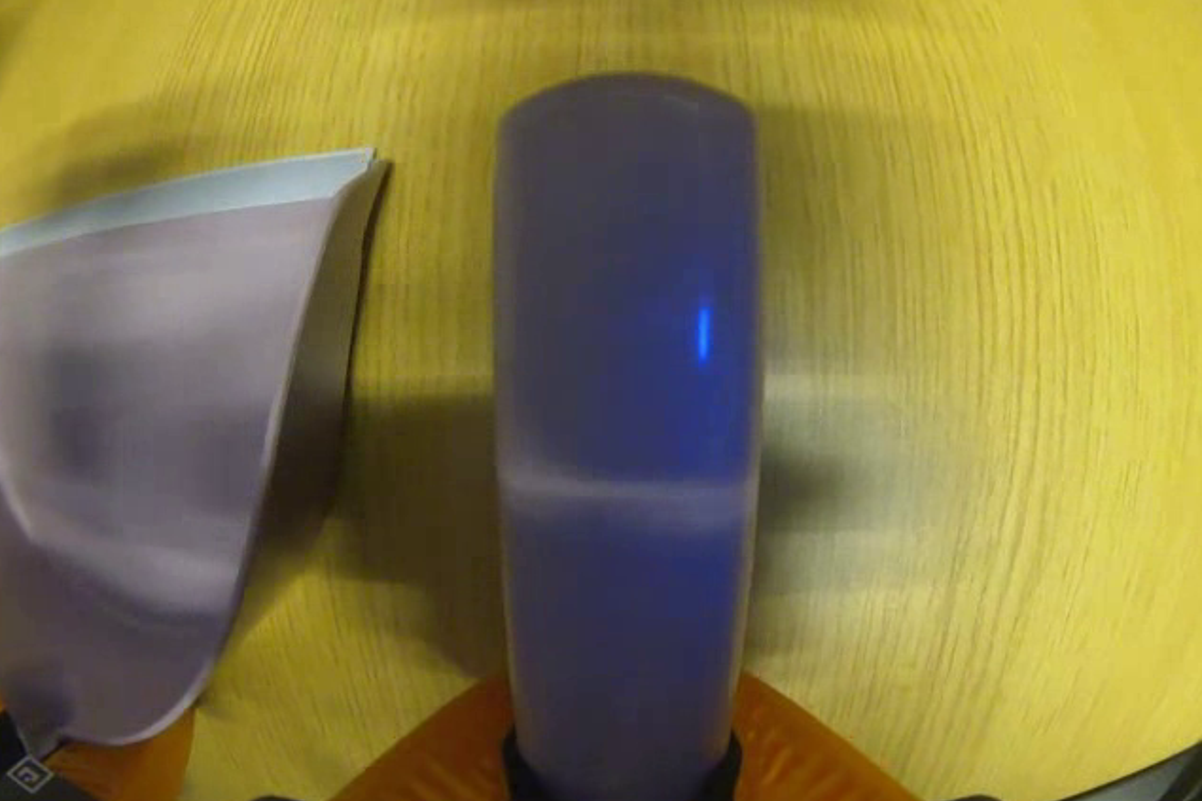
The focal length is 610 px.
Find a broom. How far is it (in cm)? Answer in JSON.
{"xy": [627, 402], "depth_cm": 7.0}
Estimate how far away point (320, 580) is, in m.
0.14
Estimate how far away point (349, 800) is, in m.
0.08
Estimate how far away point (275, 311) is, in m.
0.12
